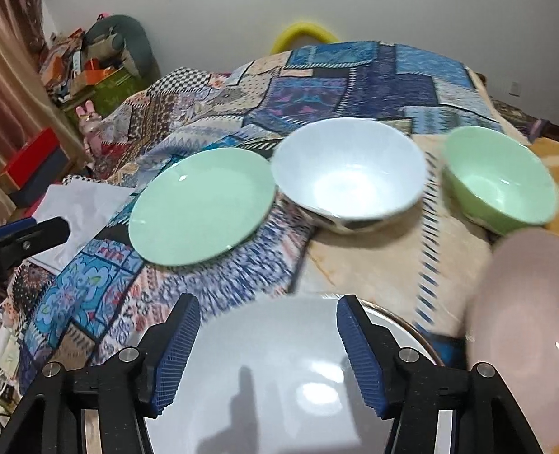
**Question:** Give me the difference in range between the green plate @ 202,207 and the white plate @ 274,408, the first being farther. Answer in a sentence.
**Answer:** The extra depth of the green plate @ 202,207 over the white plate @ 274,408 is 16.9 centimetres.

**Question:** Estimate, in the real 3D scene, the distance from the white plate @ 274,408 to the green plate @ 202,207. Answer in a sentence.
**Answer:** Measured in 3D, the distance from the white plate @ 274,408 to the green plate @ 202,207 is 23.8 centimetres.

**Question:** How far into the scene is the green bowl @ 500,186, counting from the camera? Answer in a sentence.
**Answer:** In this image, the depth of the green bowl @ 500,186 is roughly 24.7 centimetres.

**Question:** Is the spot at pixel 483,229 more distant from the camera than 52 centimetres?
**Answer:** no

